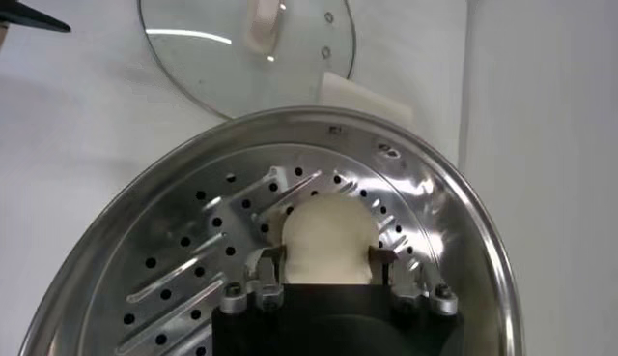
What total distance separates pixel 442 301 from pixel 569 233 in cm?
31.8

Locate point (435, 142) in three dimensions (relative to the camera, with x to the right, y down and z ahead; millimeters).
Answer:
(199, -63, 516)

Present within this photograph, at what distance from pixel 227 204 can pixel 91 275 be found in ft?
0.299

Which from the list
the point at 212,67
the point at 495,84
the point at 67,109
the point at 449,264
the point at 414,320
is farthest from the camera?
the point at 495,84

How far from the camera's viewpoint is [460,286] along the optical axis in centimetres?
25.9

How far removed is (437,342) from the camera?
0.419ft

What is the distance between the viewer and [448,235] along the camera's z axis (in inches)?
9.93

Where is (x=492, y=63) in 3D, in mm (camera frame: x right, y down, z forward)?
(283, -185, 499)

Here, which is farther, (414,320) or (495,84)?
(495,84)

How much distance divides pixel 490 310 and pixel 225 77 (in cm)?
36.8

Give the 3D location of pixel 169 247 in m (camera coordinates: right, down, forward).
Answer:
(-0.092, 0.042, 0.204)

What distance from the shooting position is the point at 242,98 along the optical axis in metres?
0.404

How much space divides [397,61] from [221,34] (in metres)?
0.271

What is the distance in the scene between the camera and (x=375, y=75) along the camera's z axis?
488mm

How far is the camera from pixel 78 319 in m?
0.152

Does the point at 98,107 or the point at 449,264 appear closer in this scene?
the point at 449,264

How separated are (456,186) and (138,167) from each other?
322 millimetres

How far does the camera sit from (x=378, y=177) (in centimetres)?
25.7

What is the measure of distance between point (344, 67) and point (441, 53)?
201mm

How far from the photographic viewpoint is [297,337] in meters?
0.130

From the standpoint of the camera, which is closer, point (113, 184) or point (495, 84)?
point (113, 184)

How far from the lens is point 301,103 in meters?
0.429

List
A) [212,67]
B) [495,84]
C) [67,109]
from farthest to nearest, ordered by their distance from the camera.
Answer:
[495,84] → [212,67] → [67,109]
